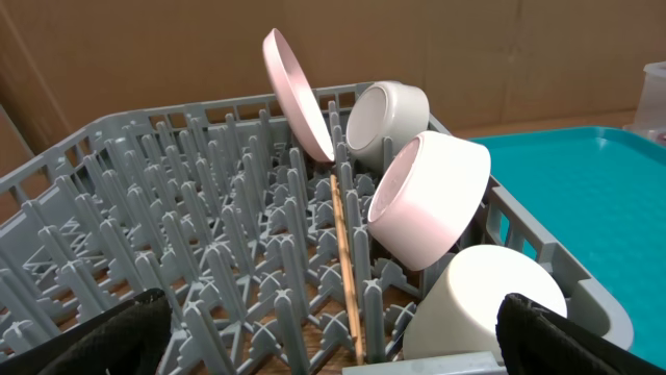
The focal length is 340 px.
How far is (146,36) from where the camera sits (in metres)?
0.528

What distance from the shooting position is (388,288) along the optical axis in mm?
303

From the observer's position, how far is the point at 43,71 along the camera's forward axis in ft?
1.813

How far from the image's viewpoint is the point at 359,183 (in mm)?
426

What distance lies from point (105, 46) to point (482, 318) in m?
0.643

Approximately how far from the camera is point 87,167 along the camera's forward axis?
465mm

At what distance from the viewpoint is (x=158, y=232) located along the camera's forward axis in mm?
362

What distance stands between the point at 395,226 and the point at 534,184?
11.11 inches

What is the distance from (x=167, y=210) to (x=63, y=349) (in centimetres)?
39.2

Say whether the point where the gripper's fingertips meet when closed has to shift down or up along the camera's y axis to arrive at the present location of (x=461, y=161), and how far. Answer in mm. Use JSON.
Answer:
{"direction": "up", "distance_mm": 53}

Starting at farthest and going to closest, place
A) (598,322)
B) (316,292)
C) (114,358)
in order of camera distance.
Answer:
(316,292)
(598,322)
(114,358)

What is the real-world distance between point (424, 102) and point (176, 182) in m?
0.343

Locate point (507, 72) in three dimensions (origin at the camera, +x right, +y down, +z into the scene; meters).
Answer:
(0.295, -0.198, 0.573)

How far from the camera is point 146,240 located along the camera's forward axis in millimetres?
378

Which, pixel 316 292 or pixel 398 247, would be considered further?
pixel 316 292

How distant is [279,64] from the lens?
366 mm

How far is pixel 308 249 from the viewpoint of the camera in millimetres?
367

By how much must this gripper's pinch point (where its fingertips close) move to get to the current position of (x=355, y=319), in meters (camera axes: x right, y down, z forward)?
(0.017, 0.064, 0.159)

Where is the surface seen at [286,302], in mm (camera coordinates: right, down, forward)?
(-27, 65, 192)

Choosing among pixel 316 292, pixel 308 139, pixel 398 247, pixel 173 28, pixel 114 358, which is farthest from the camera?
pixel 173 28

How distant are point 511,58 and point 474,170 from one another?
43.2cm

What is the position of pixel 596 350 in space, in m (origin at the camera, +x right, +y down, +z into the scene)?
(0.050, 0.031, 0.064)

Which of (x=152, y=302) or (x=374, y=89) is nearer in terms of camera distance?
(x=152, y=302)

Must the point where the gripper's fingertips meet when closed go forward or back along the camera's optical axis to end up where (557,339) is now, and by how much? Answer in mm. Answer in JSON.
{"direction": "back", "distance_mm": 24}

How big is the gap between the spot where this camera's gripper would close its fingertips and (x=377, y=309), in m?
0.112

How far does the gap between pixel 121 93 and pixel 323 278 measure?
51.3 centimetres

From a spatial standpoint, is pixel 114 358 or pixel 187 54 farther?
pixel 187 54
